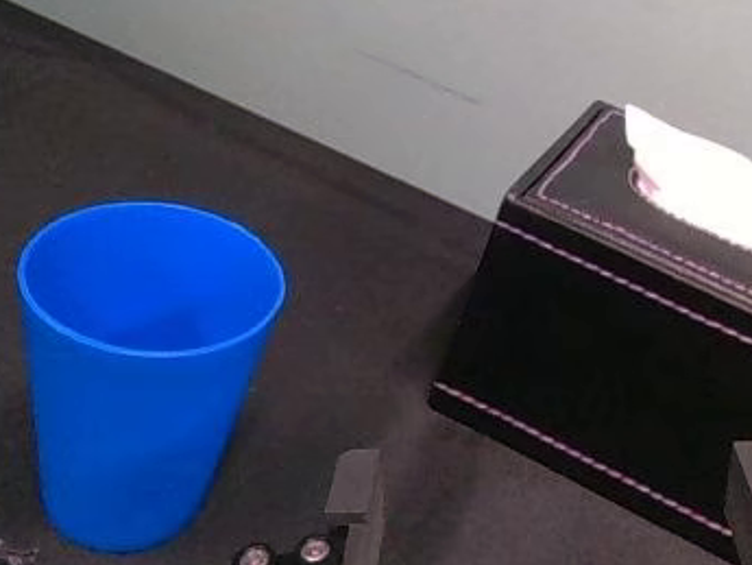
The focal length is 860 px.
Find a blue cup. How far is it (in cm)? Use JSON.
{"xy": [147, 376], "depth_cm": 19.4}
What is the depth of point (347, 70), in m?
0.740
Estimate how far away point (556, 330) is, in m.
0.291
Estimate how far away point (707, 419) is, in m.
0.283
